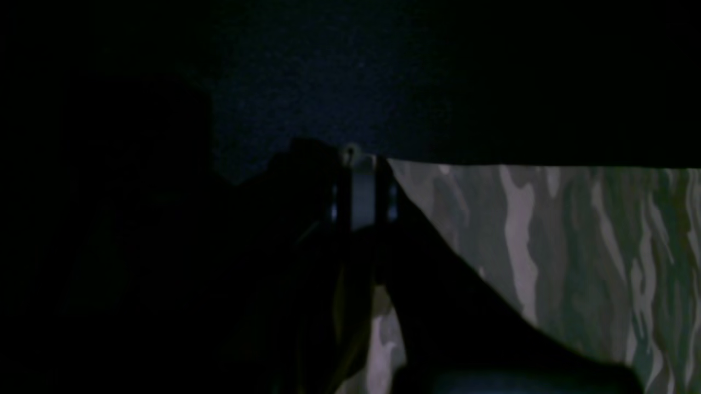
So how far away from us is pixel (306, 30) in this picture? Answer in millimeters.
124
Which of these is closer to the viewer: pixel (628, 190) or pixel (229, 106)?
pixel (229, 106)
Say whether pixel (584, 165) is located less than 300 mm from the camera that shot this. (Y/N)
Y
